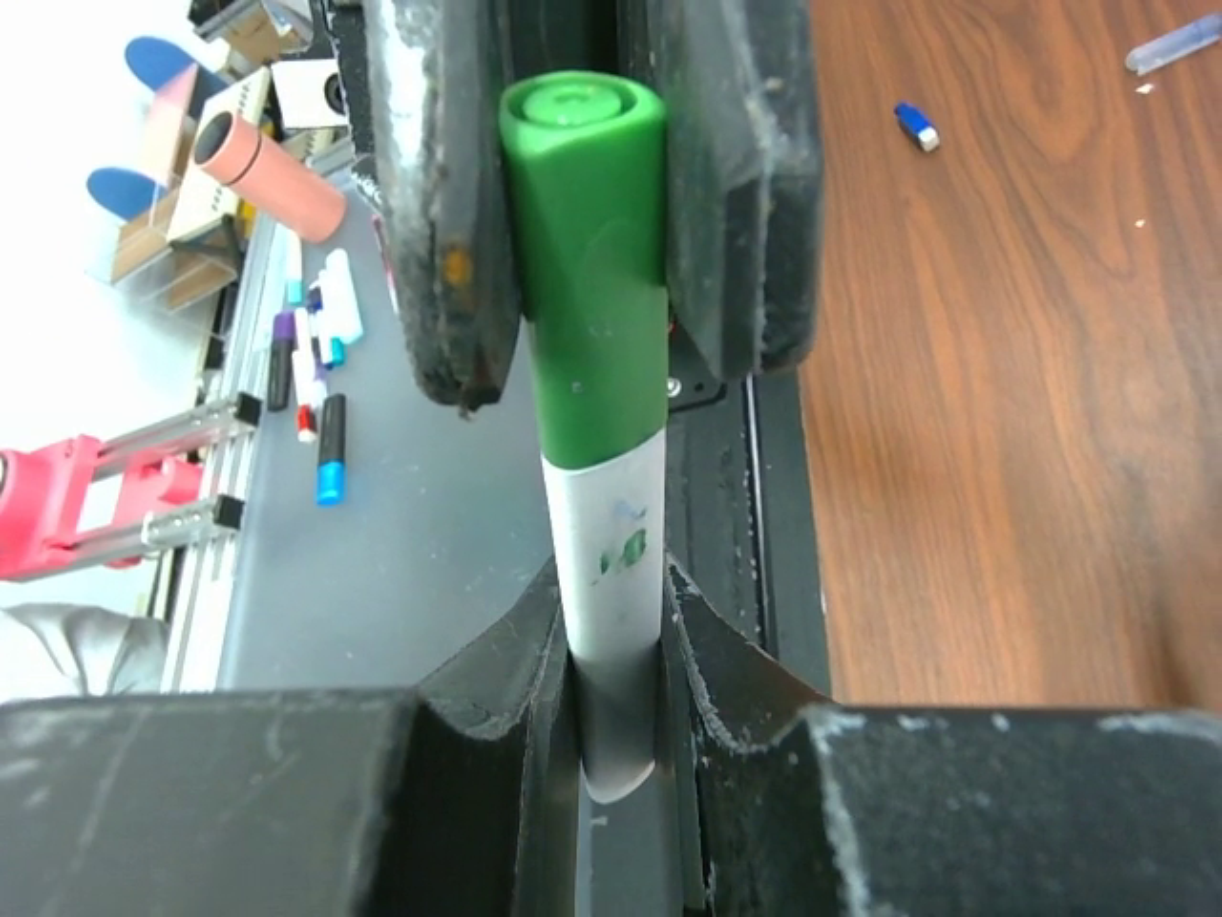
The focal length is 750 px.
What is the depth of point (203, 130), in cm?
71.3
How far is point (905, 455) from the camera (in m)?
0.424
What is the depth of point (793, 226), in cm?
4.3
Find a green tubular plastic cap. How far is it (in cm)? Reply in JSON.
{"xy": [583, 134], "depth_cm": 5.0}
